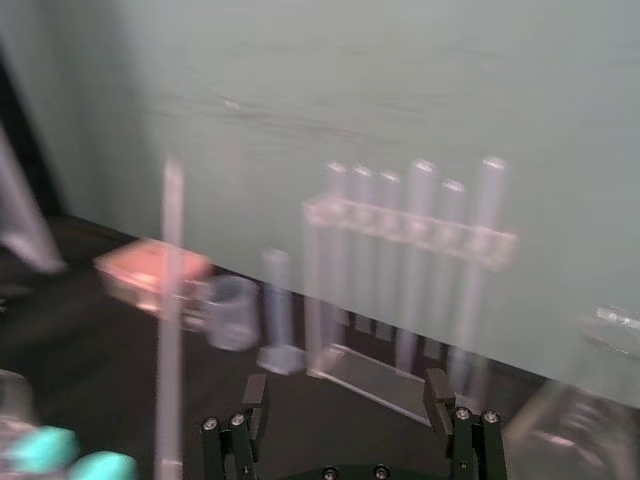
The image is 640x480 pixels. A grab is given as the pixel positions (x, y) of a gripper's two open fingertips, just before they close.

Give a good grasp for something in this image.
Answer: [[197, 318], [264, 306]]

